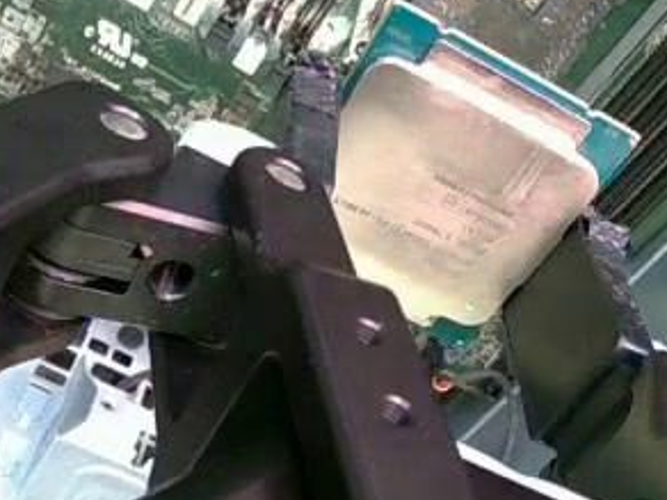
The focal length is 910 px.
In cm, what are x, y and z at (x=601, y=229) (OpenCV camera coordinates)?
(4.5, -0.3, 15.1)

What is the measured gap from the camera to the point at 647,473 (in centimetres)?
9.9

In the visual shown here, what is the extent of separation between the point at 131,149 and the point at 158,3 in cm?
18.4

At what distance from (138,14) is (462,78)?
16.3cm

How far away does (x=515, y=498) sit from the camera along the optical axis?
8.6cm

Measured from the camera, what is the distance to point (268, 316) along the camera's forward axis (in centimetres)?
9.0

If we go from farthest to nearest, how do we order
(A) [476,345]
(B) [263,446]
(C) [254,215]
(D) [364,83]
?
(A) [476,345]
(D) [364,83]
(C) [254,215]
(B) [263,446]

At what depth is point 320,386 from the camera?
76mm

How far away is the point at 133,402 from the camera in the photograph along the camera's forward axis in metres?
0.271

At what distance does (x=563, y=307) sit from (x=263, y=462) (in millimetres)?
80

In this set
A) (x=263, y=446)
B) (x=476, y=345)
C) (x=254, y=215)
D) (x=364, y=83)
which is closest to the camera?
(x=263, y=446)

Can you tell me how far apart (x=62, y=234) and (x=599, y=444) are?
7.3cm

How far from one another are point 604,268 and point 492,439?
21.1cm

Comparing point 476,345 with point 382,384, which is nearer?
point 382,384

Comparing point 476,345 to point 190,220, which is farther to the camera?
point 476,345

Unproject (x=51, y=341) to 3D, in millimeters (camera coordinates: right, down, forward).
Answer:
(-31, 10, 101)

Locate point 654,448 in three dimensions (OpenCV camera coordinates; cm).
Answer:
(3.7, 2.3, 10.2)

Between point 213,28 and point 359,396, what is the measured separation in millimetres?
198

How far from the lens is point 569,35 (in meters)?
0.265

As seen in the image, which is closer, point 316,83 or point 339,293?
point 339,293

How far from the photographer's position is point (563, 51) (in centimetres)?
26.8

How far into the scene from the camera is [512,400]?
1.095 feet

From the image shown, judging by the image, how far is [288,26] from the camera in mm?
268
